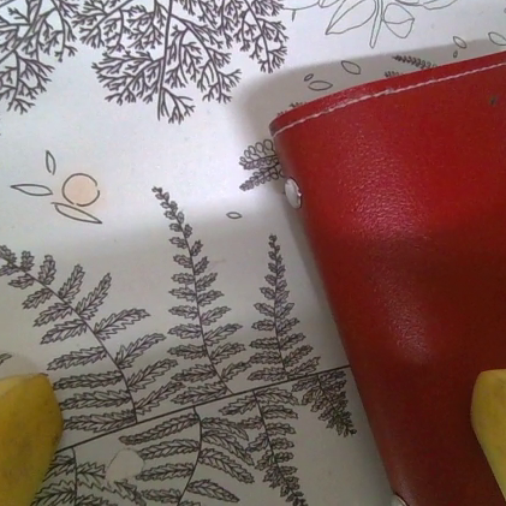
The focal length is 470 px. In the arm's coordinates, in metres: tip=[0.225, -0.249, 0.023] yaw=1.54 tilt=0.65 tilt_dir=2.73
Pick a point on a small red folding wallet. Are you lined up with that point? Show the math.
Small red folding wallet: at (438, 186)
Spot straight below the gripper: (264, 379)
Gap right in the picture ≈ 0.034 m
Gap up in the picture ≈ 0.041 m
Picture right, in the arm's axes = (cos(yaw), sin(yaw)) = (cos(1.54), sin(1.54)) = (0.031, 1.000)
Picture up, in the arm's axes = (-sin(yaw), cos(yaw)) = (-1.000, 0.031)
Move = gap right × picture right + gap up × picture up = 0.034 × (0.031, 1.000) + 0.041 × (-1.000, 0.031) = (-0.040, 0.035) m
New position = tip + move = (0.225, -0.249) + (-0.040, 0.035) = (0.185, -0.214) m
Length of the move = √((-0.040)² + 0.035²) = 0.053 m
Lined up (within 0.02 m)? 0.053 ≥ 0.02, so no
